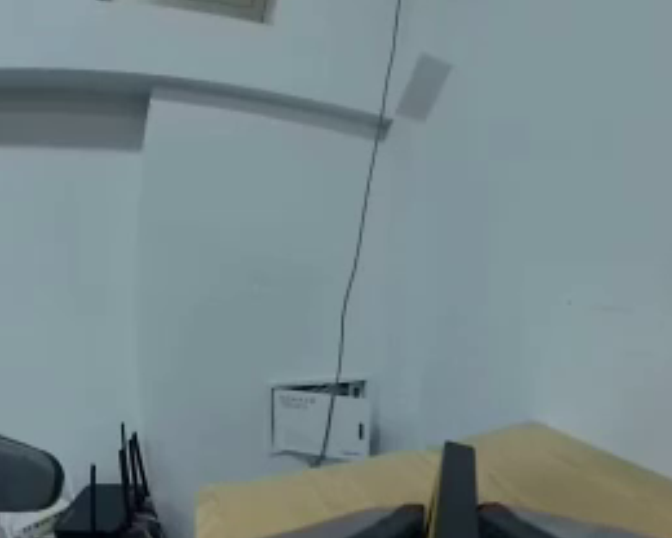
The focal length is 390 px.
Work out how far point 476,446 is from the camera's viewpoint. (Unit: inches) Measured from the camera, point 476,446 is 22.4 in away.
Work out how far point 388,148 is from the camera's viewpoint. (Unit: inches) Measured from the camera, point 388,148 is 46.2 in away.
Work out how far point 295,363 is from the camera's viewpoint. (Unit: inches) Measured from the camera, point 295,363 is 43.3 in away.
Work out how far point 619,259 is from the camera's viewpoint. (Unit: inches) Measured from the camera, point 619,259 is 20.0 in away.
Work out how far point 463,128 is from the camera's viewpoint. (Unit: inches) Measured from the camera, point 463,128 is 37.0 in away.
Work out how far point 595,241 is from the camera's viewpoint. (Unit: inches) Measured from the camera, point 595,241 is 21.8 in away.
